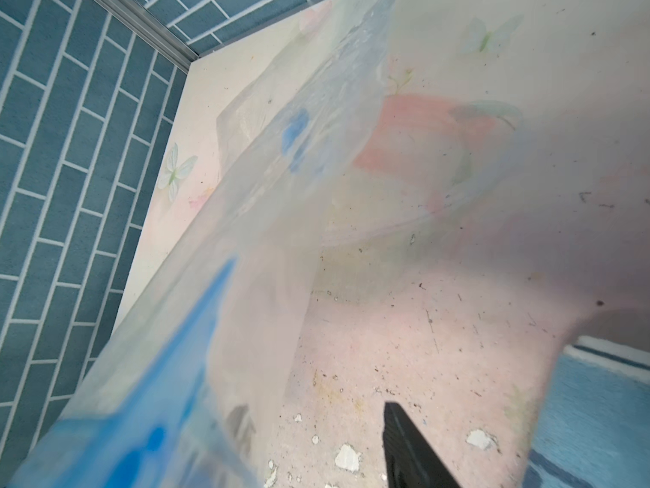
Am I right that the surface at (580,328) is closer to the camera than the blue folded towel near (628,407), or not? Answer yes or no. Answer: no
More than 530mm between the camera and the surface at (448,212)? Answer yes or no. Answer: no
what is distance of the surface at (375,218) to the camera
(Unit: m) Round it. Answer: I'd estimate 0.27m.
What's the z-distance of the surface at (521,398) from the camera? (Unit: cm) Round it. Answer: Somewhere near 19cm.
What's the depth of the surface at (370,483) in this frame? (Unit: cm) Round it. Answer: Approximately 22cm.
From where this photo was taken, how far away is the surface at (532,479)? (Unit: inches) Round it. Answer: Approximately 6in.
